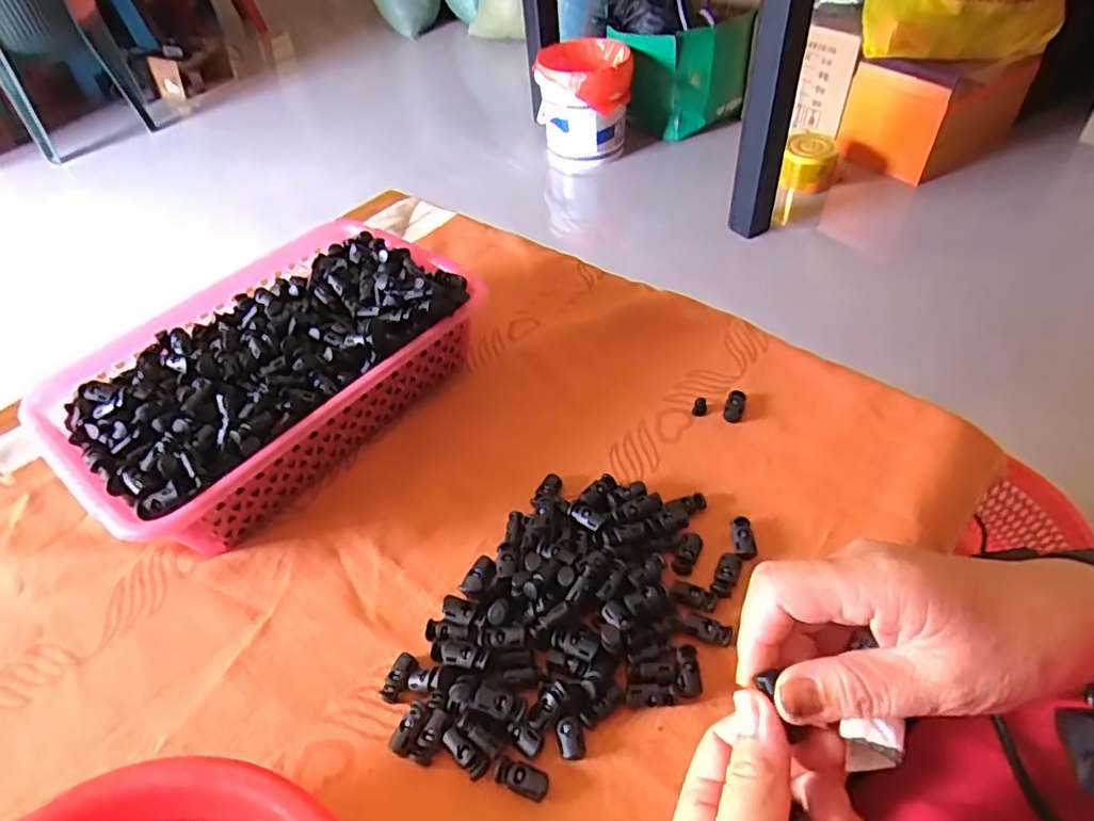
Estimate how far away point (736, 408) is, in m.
0.480
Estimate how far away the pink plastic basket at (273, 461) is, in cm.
50.1
